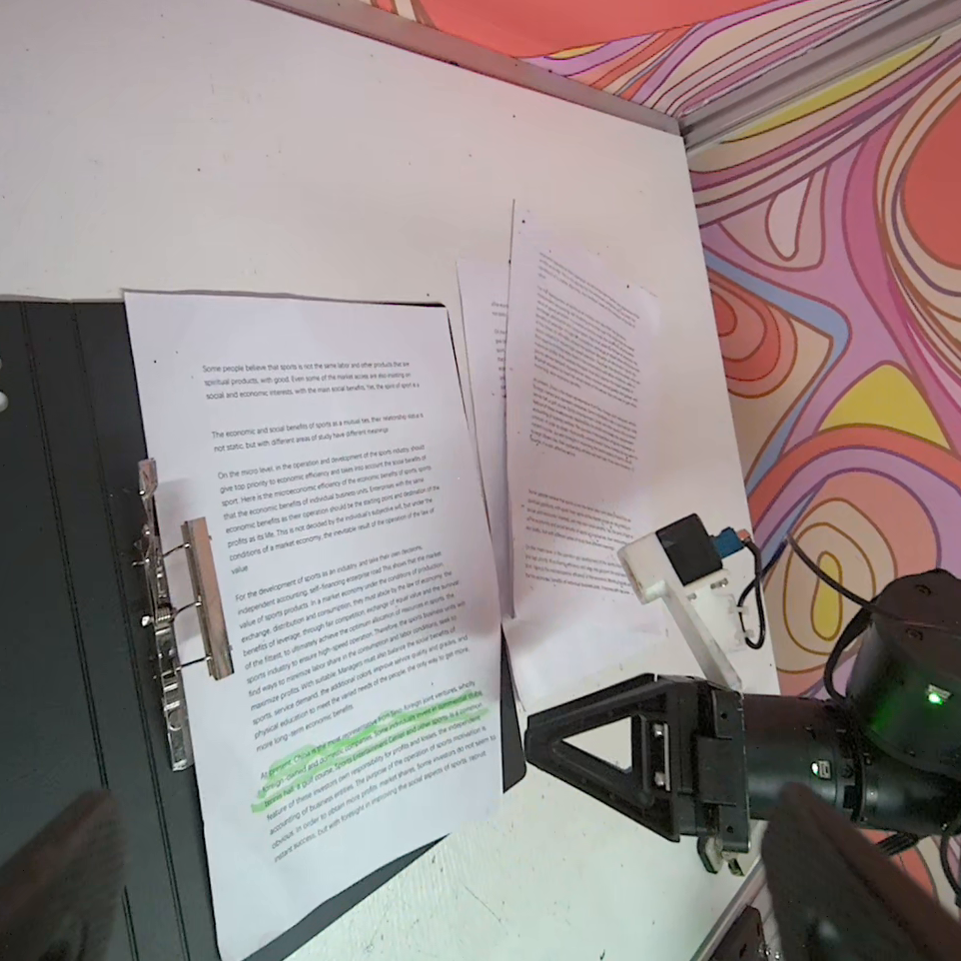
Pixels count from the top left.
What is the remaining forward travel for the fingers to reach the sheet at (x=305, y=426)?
roughly 27.9 cm
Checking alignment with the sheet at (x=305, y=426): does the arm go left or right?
left
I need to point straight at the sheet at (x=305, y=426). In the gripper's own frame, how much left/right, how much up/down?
6.7 cm to the left, 6.7 cm down
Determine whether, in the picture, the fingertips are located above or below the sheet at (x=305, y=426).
below
